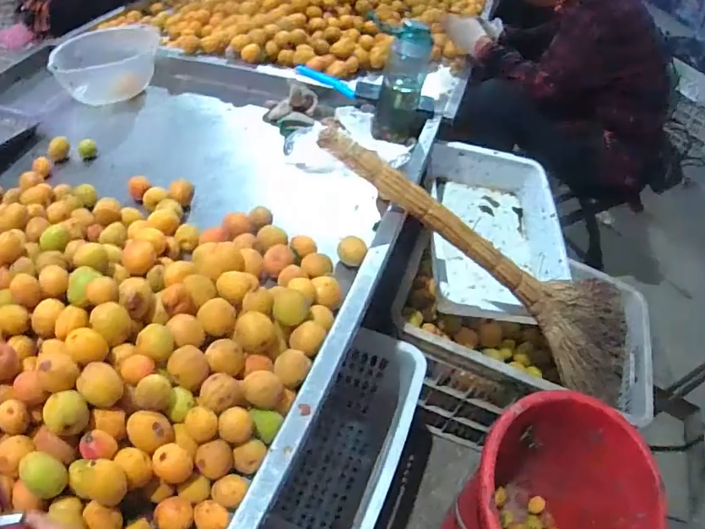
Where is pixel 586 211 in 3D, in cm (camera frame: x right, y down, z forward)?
(69.2, -16.7, 140.7)

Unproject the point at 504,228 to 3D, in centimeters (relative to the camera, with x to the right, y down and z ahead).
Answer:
(31.9, -7.9, 105.2)

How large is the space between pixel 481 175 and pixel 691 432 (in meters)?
0.892

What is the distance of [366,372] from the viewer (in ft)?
2.804

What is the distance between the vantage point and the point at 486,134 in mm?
1212

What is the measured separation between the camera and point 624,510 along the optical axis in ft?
2.343

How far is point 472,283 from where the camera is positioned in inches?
37.47

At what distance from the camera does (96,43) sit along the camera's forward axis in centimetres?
105.3

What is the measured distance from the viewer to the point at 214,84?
1081 millimetres

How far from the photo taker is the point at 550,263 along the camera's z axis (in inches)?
36.87

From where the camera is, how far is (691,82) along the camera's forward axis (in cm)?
167.1

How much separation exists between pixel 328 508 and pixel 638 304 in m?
0.746

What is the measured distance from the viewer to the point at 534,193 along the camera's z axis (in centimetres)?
103.7

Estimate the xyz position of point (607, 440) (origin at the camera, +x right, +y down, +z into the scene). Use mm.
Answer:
(433, 268, 746)
